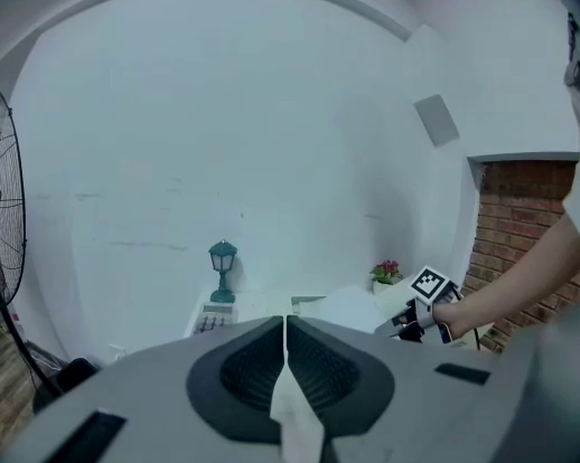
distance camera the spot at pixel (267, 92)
The camera is 0.449m from the spot at pixel (267, 92).
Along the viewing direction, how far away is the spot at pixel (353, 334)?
Roughly 0.080m from the viewpoint.
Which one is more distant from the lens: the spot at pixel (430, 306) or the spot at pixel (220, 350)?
The spot at pixel (430, 306) lies farther out.
